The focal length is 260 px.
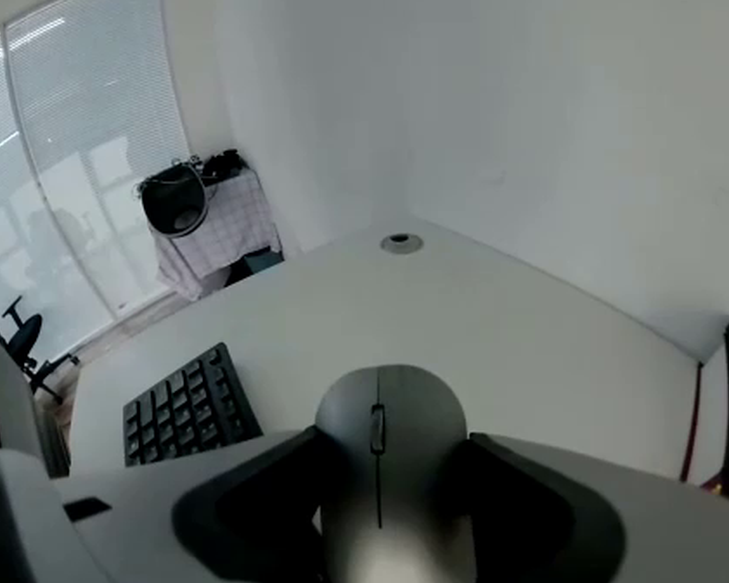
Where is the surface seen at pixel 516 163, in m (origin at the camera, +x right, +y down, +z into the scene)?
(0.179, -0.159, 0.270)

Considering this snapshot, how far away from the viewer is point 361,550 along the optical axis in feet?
0.195

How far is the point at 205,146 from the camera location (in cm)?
153.5

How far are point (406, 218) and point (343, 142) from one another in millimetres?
261

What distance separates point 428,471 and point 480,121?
0.369 meters

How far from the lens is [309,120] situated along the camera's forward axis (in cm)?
65.8

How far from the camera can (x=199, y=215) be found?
117.2 cm

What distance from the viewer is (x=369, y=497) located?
0.067m

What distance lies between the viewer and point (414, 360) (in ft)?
0.730

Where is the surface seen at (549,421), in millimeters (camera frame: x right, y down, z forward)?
(138, 97, 154)

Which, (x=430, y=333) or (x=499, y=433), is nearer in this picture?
(x=499, y=433)

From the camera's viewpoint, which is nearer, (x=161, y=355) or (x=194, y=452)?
(x=194, y=452)

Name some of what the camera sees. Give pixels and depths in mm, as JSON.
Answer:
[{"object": "black keyboard", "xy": [189, 400], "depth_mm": 195}, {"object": "grey mouse", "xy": [381, 519], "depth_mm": 62}]

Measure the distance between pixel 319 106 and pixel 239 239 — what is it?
1.150 m

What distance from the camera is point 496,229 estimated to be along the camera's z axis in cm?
34.0

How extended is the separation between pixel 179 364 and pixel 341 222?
1.925ft

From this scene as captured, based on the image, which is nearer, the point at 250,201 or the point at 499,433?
the point at 499,433

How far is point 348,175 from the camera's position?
610 mm
